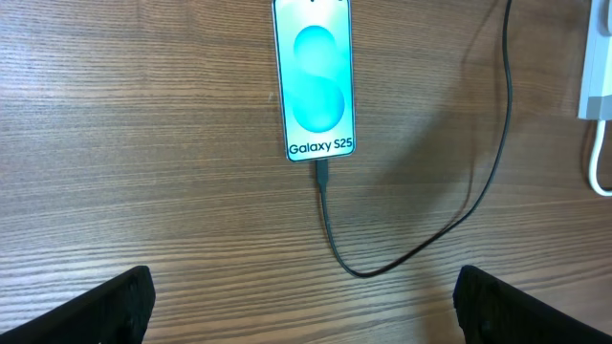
you're the gripper. is the phone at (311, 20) less than 100 millimetres from your fingertips?

No

